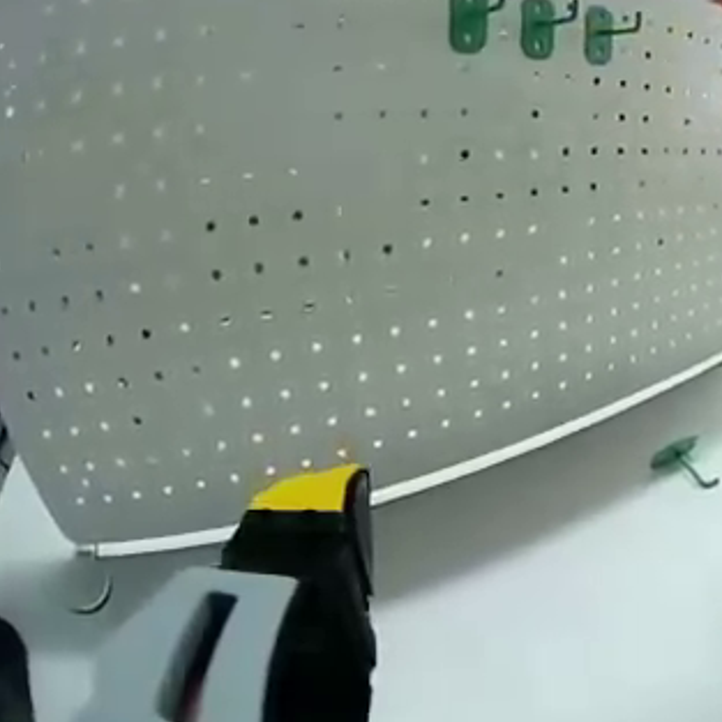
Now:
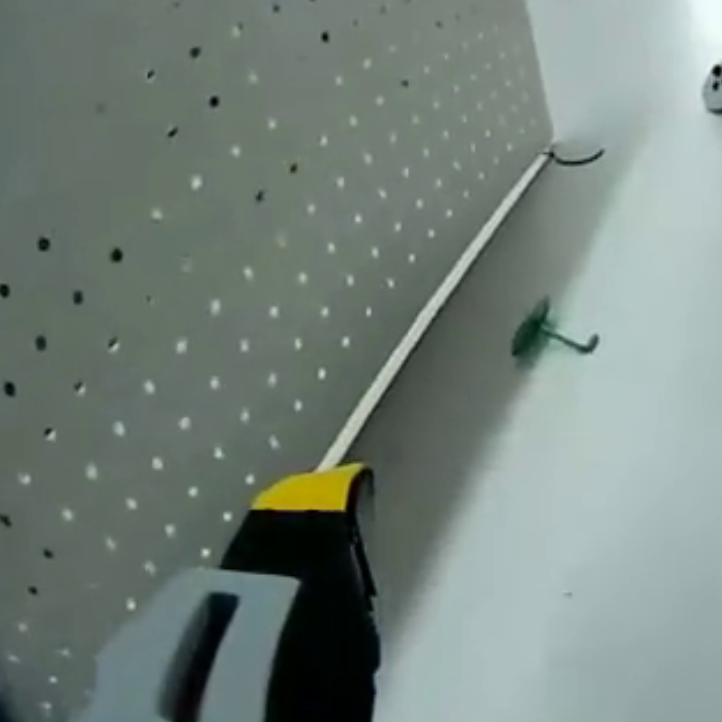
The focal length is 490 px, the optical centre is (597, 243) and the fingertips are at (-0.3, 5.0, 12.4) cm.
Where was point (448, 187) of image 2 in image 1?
[640, 339]
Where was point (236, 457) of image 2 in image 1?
[379, 424]
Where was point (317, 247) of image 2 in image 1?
[524, 328]
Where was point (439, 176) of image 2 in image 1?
[637, 327]
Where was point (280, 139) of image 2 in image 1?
[534, 242]
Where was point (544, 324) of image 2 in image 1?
[684, 455]
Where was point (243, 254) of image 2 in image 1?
[471, 302]
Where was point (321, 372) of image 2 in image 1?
[478, 412]
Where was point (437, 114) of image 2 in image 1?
[656, 279]
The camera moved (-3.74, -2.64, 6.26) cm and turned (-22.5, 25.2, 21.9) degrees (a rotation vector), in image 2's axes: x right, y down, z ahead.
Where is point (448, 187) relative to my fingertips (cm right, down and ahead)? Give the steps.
In image 1: (640, 339)
Lens distortion: too large to triangulate
Depth ≈ 34.7 cm
Right of the camera ≈ -11.0 cm
Down from the camera ≈ -4.1 cm
From the fingertips = (right, down, depth) - fingertips = (-11.0, -4.1, 34.7) - (-0.3, 5.0, 12.4) = (-10.7, -9.1, 22.3) cm
Would the fingertips close on that exact spot? no
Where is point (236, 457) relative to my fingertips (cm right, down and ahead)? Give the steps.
In image 1: (379, 424)
Lens distortion: too large to triangulate
Depth ≈ 17.7 cm
Right of the camera ≈ -18.1 cm
Down from the camera ≈ 10.7 cm
From the fingertips = (right, down, depth) - fingertips = (-18.1, 10.7, 17.7) - (-0.3, 5.0, 12.4) = (-17.8, 5.7, 5.3) cm
Would the fingertips close on that exact spot? no
